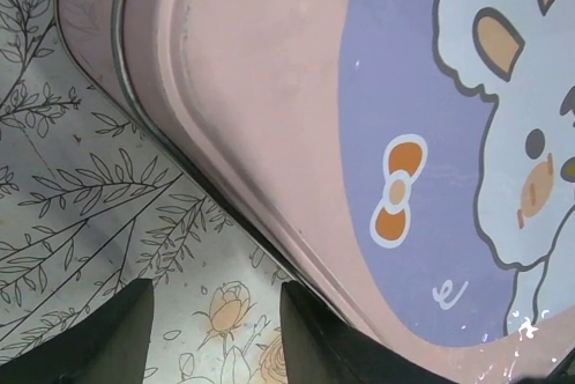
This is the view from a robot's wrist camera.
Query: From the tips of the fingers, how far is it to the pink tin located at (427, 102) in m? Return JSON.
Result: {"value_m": 0.08}
